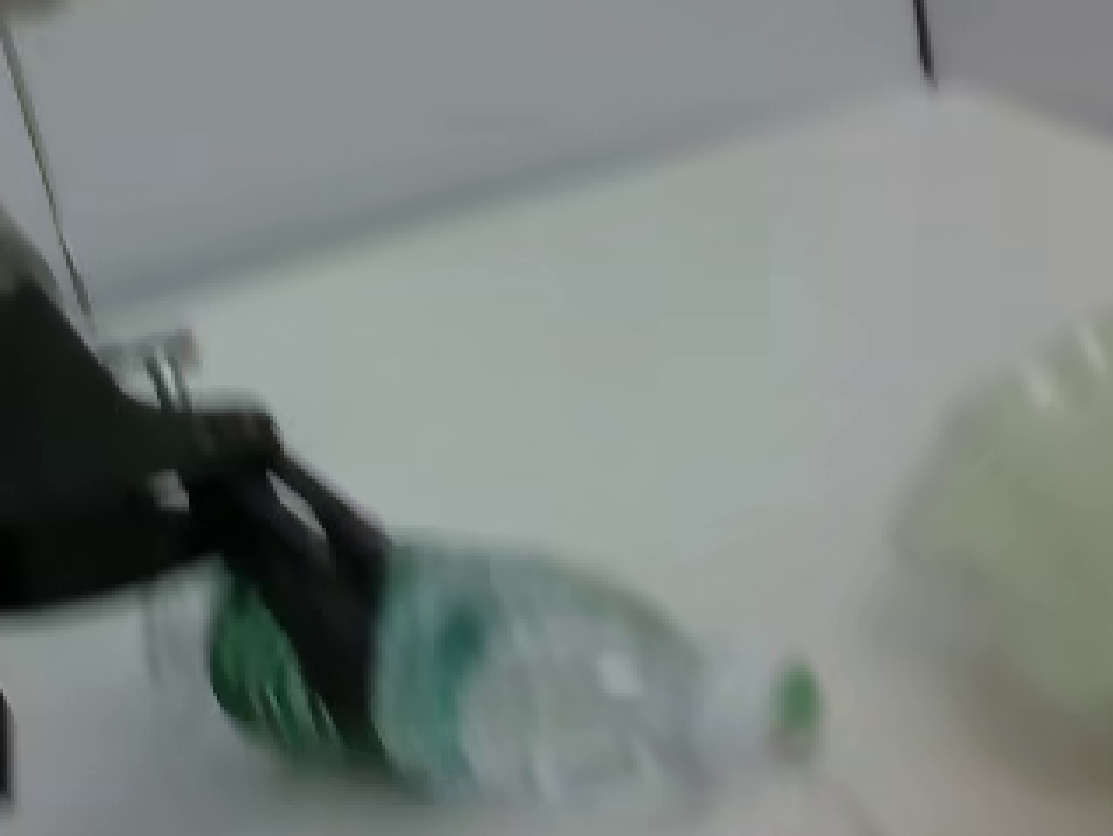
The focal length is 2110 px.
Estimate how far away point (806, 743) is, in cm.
48.6
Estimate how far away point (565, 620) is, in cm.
49.9
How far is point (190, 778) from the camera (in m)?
0.565
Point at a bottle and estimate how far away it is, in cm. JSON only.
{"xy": [537, 683], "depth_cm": 49.6}
